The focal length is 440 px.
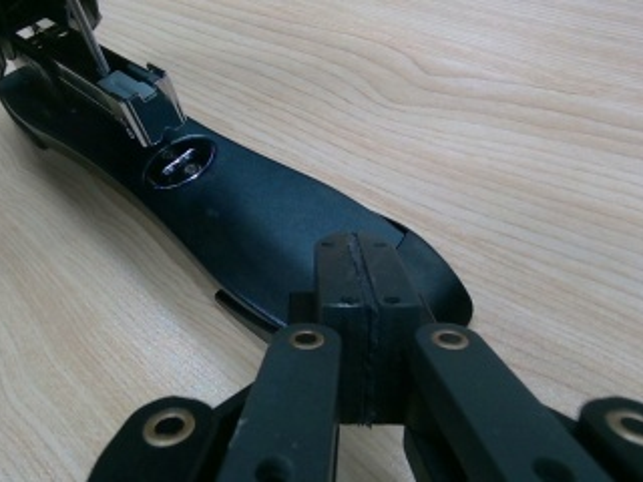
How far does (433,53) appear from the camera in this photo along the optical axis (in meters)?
0.206

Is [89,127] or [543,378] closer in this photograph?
[543,378]

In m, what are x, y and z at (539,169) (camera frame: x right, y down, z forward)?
(0.076, -0.025, 0.153)

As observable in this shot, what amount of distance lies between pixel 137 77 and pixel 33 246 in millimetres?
77

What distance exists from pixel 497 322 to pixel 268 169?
8.6 cm

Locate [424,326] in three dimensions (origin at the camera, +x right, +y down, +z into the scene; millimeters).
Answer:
(16, 13, 66)

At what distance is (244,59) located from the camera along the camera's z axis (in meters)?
0.225

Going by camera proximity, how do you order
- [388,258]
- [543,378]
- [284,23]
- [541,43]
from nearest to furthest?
[388,258] → [543,378] → [541,43] → [284,23]

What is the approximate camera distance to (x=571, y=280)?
126 millimetres

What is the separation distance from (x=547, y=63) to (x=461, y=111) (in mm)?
50

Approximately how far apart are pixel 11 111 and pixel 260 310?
16.2cm

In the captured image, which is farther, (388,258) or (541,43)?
(541,43)

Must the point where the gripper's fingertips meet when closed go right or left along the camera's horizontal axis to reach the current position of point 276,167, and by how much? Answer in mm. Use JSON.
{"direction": "left", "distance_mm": 22}

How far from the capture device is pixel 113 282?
5.77 inches

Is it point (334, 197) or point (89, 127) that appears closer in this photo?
point (334, 197)

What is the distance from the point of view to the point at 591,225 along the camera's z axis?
137 mm

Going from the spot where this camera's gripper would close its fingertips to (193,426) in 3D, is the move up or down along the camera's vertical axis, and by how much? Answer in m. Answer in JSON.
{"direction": "down", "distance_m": 0.017}

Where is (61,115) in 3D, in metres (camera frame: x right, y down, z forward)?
(-0.107, -0.052, 0.177)

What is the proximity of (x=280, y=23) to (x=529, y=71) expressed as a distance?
0.440ft

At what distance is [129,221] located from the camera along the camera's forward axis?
16.3 cm

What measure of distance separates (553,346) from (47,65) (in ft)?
0.646

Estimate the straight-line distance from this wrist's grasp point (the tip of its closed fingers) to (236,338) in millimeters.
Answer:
42

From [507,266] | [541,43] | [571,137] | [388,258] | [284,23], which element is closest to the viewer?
[388,258]

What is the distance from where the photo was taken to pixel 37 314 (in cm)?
14.3

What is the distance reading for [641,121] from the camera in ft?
0.529

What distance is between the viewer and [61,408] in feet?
0.399

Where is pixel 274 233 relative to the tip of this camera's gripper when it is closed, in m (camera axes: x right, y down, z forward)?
(-0.020, -0.008, 0.015)
